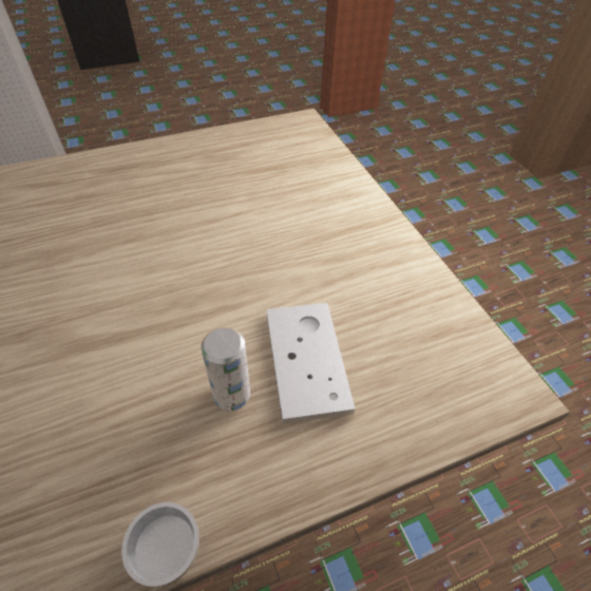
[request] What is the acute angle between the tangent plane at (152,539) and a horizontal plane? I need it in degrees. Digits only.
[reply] 0
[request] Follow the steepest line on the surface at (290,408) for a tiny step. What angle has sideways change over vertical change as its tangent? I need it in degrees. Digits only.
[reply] 90
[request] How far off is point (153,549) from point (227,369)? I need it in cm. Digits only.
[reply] 22
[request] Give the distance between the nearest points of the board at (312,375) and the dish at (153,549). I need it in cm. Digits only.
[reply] 16
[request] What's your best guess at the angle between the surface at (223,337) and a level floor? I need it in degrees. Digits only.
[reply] 0
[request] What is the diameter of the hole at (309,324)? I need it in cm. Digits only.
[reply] 3
